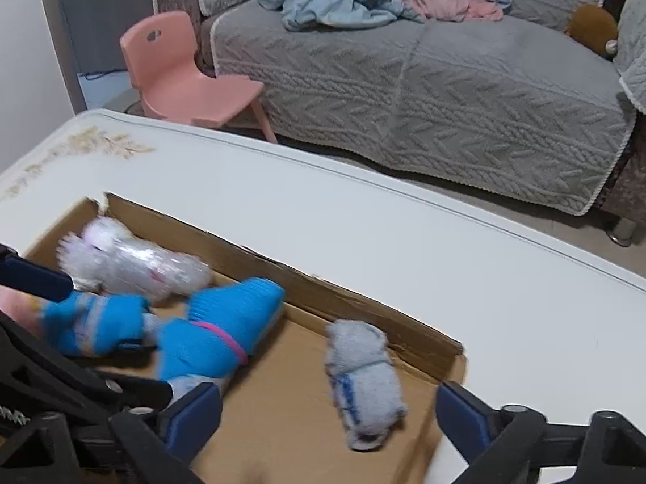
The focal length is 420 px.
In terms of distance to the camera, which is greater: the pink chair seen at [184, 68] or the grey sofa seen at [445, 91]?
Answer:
The pink chair.
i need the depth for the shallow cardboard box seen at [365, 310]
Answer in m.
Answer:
0.251 m.
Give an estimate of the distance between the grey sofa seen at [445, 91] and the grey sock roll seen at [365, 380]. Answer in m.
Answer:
0.889 m.
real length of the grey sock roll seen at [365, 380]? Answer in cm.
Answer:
7.4 cm.
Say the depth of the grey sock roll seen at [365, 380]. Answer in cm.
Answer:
22.1 cm.
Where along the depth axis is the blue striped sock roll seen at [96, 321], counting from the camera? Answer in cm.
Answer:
24.6 cm.
